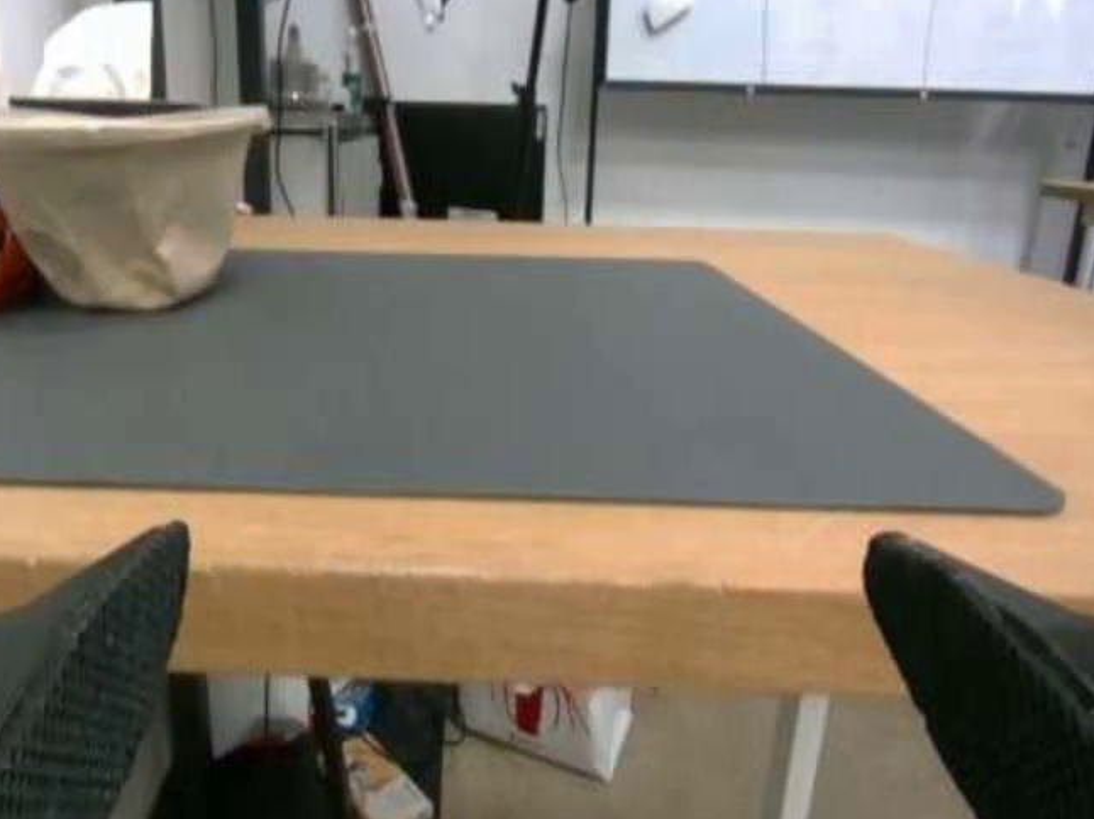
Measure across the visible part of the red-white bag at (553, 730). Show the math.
Actual size ~ 28.6 cm
Edge pixels: (467, 726), (624, 734)
Size in pixels = sqrt((624 - 467)**2 + (734 - 726)**2) = 157 px
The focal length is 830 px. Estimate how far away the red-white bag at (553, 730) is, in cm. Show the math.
Distance from the camera = focal length * actual size / size in pixels = 830 * 28.6 / 157 = 151.2 cm
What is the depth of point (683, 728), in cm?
158.3
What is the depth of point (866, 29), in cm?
237.5
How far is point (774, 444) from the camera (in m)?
0.273
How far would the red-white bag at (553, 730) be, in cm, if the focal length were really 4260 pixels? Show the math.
Distance from the camera = focal length * actual size / size in pixels = 4260 * 28.6 / 157 = 776.0 cm
